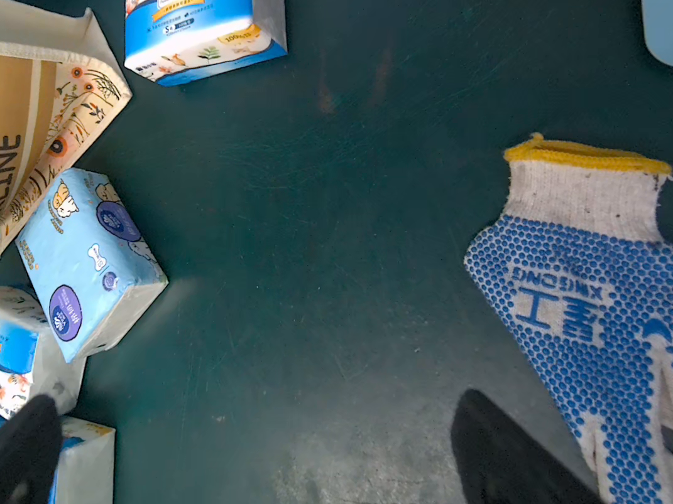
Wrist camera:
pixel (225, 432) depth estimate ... 36.3 cm
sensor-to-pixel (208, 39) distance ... 29.7 cm
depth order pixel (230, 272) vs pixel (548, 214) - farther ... pixel (230, 272)
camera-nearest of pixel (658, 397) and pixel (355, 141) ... pixel (658, 397)
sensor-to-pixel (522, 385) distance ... 29.8 cm
